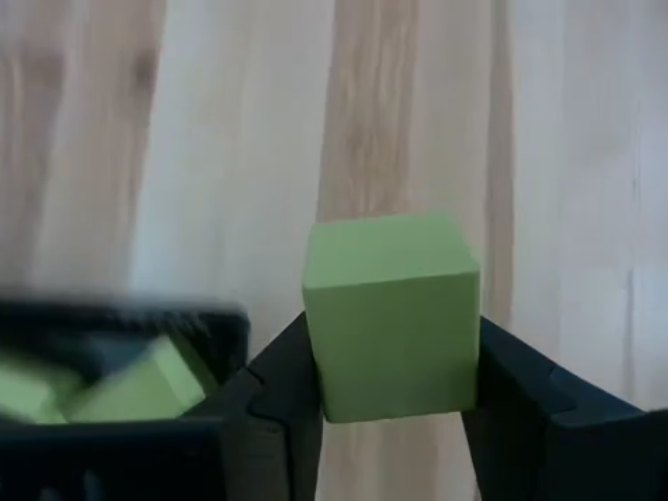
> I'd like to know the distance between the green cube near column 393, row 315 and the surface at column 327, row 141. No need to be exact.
~0.18 m
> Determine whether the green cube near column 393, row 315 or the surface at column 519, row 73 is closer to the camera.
the green cube near column 393, row 315
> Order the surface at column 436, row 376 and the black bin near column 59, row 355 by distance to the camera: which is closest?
the surface at column 436, row 376
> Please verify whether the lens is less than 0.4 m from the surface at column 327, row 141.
yes
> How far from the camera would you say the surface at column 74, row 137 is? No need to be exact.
~0.23 m
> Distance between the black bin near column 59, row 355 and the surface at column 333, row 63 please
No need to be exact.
~0.20 m
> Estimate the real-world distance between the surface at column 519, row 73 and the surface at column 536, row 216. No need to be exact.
~0.08 m
